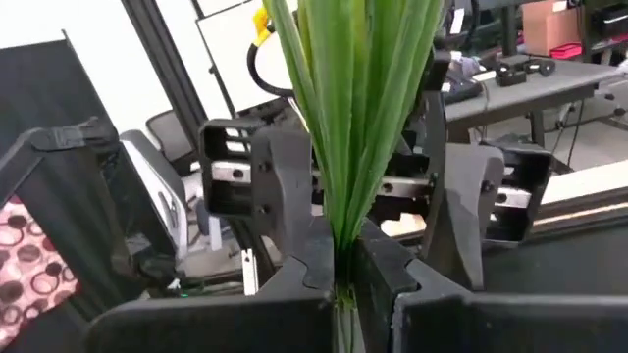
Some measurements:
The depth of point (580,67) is 0.8 m.
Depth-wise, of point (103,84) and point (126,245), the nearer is point (126,245).
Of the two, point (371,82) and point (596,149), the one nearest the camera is point (371,82).
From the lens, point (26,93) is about 1.8 m away.
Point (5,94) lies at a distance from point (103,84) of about 0.5 m.
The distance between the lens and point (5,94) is 1.7 m.
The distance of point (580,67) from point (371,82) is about 1.0 m.
